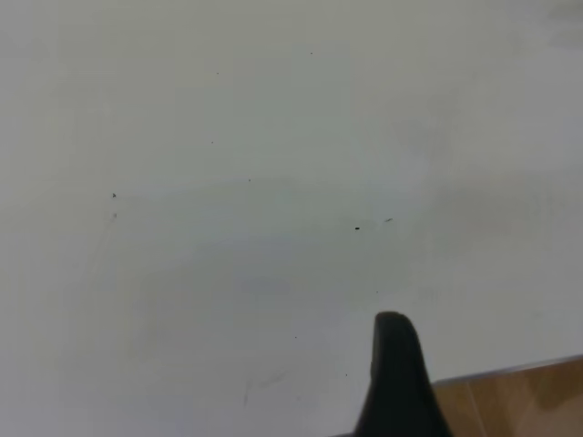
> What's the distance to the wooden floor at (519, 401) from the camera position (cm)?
The camera is 41.6 cm from the wooden floor at (519, 401).
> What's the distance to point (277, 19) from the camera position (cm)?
The camera is 57.9 cm from point (277, 19).
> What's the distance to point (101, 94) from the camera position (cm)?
The camera is 53.5 cm from point (101, 94).
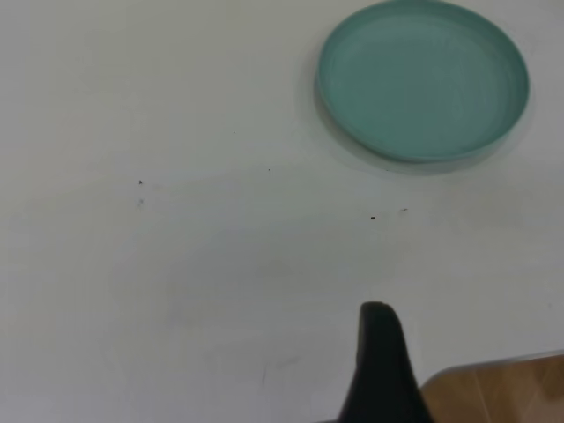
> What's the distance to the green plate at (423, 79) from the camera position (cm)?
The camera is 53.6 cm from the green plate at (423, 79).
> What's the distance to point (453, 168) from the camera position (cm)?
The camera is 49.4 cm from point (453, 168).
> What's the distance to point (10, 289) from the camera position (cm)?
The camera is 45.3 cm from point (10, 289).
